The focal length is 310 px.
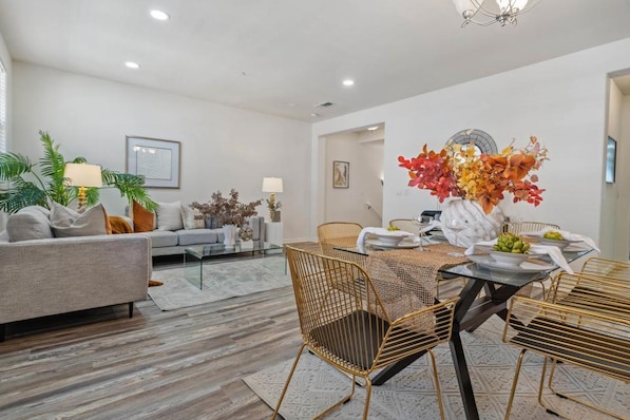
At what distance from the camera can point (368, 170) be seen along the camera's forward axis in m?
8.00

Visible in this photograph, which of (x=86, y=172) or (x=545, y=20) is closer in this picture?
(x=545, y=20)

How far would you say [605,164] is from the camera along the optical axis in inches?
127

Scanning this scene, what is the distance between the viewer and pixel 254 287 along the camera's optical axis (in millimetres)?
3396

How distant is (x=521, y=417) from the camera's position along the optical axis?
4.75 ft

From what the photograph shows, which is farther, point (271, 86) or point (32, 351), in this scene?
point (271, 86)

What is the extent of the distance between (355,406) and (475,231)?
110cm

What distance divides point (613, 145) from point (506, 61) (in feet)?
6.79

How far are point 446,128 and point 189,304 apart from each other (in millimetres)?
4045

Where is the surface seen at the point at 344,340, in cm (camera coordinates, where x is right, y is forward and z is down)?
(12, 122, 52)

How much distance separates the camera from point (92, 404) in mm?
1513

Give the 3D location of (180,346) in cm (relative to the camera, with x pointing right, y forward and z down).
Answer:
(-89, 209, 91)

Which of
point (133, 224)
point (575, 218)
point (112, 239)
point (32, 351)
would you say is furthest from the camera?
point (133, 224)

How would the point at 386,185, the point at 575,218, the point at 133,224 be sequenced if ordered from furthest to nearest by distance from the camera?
the point at 386,185 → the point at 133,224 → the point at 575,218

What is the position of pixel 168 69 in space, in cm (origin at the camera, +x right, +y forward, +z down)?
(-195, 415, -188)

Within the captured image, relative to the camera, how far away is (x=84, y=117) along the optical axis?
14.9 feet

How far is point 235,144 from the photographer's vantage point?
5.93 meters

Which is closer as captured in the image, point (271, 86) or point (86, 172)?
point (86, 172)

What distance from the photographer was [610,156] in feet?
12.9

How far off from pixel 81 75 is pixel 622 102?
781cm

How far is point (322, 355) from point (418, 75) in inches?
155

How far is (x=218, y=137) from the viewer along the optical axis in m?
5.73

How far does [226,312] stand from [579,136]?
408 cm
